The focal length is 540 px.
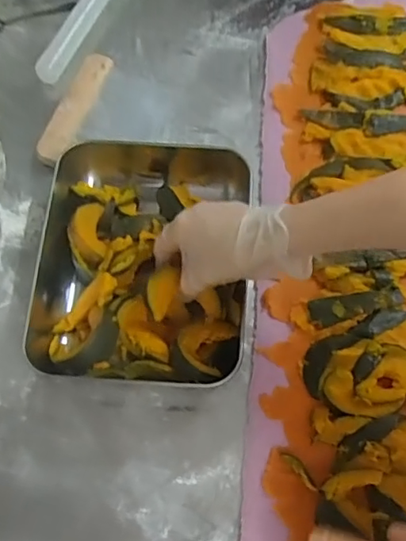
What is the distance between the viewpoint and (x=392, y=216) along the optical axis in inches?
15.49

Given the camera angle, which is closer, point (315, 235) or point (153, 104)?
point (315, 235)

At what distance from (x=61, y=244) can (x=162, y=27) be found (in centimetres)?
31.9

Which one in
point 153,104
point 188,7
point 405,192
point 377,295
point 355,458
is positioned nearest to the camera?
point 405,192

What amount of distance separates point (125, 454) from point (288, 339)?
0.622 ft

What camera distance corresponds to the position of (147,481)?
46.5cm

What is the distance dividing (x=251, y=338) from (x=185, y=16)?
431 millimetres

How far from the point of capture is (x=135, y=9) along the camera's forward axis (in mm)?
727

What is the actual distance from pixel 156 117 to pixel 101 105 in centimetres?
6.3

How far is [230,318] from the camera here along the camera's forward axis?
0.522 metres

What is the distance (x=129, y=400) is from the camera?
502 millimetres

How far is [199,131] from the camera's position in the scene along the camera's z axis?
644mm

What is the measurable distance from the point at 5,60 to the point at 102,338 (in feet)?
1.876

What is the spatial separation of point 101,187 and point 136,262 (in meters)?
0.101

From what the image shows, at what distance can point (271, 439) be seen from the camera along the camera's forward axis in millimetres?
472

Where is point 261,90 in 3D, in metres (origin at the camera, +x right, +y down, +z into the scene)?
(0.069, -0.203, 0.673)

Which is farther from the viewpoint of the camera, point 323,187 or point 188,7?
point 188,7

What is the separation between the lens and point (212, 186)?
1.947 ft

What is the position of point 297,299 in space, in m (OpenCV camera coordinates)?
(0.094, 0.031, 0.534)

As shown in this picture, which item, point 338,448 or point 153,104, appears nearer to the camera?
point 338,448

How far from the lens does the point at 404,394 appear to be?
18.66 inches

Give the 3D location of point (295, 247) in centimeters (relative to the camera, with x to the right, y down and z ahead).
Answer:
(7.1, -1.5, 42.0)

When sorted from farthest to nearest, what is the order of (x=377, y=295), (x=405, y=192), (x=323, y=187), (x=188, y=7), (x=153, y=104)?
1. (x=188, y=7)
2. (x=153, y=104)
3. (x=323, y=187)
4. (x=377, y=295)
5. (x=405, y=192)
